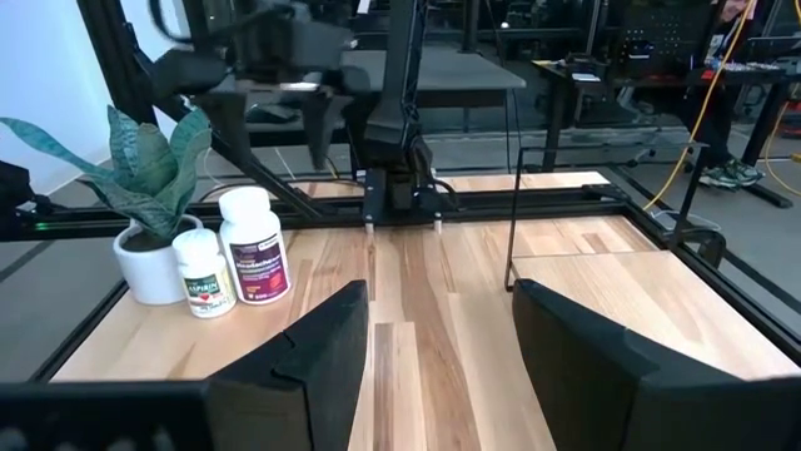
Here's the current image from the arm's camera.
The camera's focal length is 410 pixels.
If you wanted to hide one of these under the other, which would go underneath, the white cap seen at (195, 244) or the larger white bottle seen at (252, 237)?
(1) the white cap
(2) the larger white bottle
1
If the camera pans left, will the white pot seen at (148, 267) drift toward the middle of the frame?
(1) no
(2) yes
2
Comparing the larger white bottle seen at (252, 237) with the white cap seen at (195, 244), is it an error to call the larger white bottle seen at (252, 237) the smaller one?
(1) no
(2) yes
2
